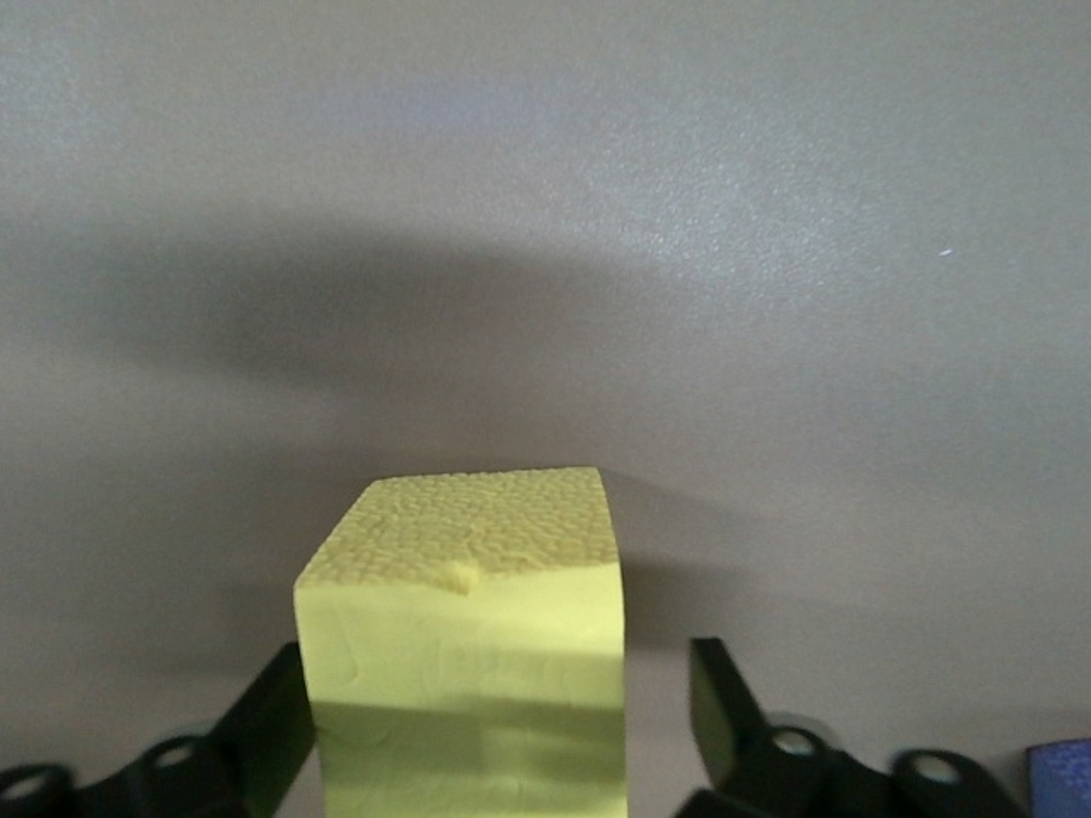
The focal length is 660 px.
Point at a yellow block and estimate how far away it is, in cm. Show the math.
Position in the image: (461, 617)
Edge pixels: (303, 648), (623, 642)
Size in pixels = sqrt((623 - 303)^2 + (648 - 642)^2) = 320 px
Physical size: about 5.4 cm
Depth = focal length * physical size / size in pixels = 660 * 5.4 / 320 = 11.1 cm
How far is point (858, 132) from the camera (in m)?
0.149
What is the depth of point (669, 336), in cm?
15.9
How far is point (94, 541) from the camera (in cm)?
17.0
